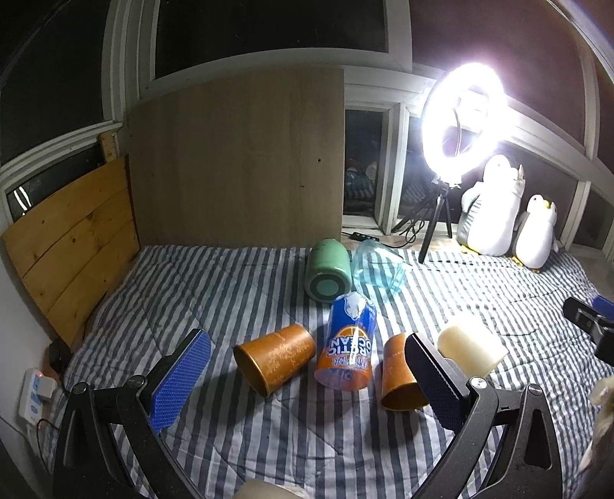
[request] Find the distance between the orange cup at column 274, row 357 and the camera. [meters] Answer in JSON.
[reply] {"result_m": 0.245}
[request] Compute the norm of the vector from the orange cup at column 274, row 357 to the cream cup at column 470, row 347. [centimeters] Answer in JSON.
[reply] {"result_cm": 24.9}
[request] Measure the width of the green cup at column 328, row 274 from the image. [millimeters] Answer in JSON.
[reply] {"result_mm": 75}
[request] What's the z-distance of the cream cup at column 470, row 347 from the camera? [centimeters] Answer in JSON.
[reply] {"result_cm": 24.0}
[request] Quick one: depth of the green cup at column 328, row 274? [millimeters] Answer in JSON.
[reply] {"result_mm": 369}
